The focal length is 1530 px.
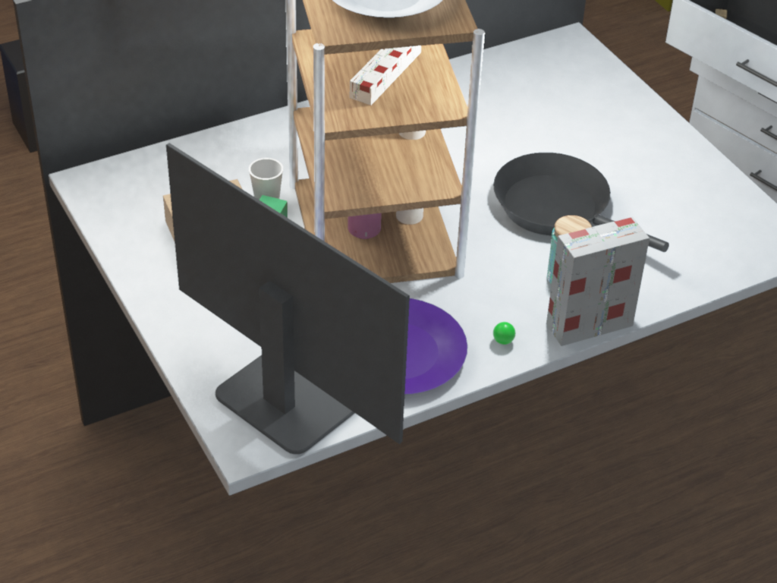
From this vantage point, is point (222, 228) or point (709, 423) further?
point (709, 423)

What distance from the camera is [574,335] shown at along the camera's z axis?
2.860 meters

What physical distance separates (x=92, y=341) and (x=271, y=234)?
1195 mm

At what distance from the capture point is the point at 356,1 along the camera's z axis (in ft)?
8.760

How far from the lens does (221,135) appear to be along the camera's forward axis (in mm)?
3307

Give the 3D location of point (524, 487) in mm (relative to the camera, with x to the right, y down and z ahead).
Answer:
(321, 463, 3621)

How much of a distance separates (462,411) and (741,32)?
1.145 meters

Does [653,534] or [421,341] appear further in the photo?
[653,534]

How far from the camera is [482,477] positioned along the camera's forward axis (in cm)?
363.9

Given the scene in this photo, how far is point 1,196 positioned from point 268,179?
60.73 inches

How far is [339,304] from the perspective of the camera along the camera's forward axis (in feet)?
8.056

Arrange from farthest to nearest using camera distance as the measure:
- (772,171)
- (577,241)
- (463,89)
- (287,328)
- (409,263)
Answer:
(772,171), (463,89), (409,263), (577,241), (287,328)

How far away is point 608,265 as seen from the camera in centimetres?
276.4

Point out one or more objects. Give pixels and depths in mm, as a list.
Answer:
- pan (554, 192): 3191 mm
- ball (504, 332): 2836 mm

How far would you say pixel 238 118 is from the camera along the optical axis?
334.7cm

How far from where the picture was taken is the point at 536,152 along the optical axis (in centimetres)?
322.0

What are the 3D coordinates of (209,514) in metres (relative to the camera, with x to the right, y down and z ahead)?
(-0.414, 0.513, 3.537)

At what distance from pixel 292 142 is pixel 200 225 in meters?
0.519
